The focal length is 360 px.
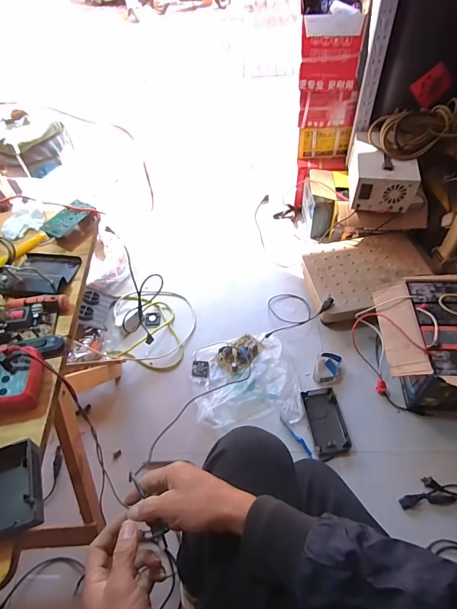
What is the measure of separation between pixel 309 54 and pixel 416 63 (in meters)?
0.38

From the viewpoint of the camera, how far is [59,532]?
0.73 m

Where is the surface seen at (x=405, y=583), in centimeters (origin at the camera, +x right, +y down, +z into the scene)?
(15.6, 24.5, 29.1)

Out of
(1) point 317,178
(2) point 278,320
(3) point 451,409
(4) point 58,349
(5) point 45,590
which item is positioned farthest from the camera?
(1) point 317,178

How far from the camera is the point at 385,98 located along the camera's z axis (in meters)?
1.28

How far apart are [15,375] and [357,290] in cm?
98.4

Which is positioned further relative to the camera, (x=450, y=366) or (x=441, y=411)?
(x=441, y=411)

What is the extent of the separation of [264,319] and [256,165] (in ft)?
2.62

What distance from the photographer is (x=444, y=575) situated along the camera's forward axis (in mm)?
287

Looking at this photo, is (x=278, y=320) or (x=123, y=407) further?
(x=278, y=320)

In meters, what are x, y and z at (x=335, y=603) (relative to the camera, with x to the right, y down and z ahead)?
(0.102, 0.284, 0.315)

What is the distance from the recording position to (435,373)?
84.4 centimetres

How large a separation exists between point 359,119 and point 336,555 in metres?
1.33

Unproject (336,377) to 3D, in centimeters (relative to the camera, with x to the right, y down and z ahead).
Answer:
(32.6, 22.5, 105.7)

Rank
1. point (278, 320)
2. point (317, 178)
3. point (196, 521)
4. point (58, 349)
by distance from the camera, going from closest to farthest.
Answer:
point (196, 521) → point (58, 349) → point (278, 320) → point (317, 178)

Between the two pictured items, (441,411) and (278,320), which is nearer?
(441,411)

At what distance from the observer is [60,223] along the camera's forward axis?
2.290 ft

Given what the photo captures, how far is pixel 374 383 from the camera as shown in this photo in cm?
103.1

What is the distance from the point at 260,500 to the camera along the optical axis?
1.282 feet

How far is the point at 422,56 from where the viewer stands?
1.23 meters

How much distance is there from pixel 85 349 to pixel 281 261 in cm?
74.6

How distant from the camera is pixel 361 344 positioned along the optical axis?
113.1cm

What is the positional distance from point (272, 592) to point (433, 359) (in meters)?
0.72
